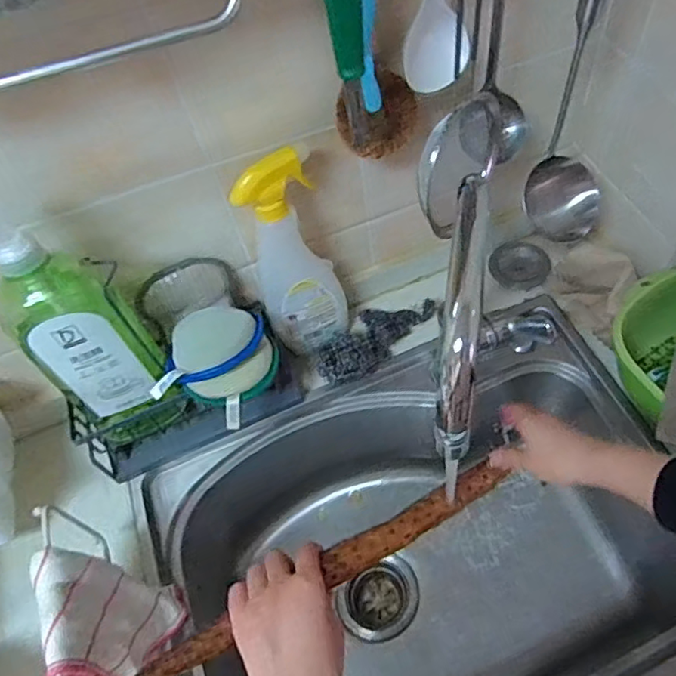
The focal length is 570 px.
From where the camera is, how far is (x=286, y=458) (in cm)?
79.4

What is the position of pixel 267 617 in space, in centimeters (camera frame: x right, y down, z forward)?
(-4.8, 19.9, 42.5)

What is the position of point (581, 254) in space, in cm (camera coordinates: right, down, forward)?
(31.6, -11.0, 70.1)

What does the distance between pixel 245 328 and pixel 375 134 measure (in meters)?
0.24

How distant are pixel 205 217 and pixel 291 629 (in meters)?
0.39

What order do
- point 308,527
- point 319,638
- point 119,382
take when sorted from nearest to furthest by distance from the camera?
point 319,638
point 119,382
point 308,527

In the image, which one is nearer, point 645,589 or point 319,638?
point 319,638

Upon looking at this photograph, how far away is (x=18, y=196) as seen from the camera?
49.9cm

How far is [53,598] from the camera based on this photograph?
0.49 m

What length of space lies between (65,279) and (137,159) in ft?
0.41

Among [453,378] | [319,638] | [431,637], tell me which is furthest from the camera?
[431,637]

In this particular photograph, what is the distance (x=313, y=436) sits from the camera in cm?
80.8

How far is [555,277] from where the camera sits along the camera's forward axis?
72.2 centimetres

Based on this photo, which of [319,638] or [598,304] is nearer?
[319,638]

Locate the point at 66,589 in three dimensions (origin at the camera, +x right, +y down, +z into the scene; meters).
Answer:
(-0.218, 0.204, 0.501)

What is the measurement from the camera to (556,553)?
0.75 metres

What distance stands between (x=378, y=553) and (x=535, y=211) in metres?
0.40

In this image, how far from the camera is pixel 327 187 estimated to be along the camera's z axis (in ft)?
2.03

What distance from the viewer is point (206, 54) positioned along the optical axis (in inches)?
18.10

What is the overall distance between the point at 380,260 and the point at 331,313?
0.10 metres

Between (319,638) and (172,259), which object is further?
(172,259)

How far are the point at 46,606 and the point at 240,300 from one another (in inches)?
14.55

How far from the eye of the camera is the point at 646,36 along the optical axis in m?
0.53
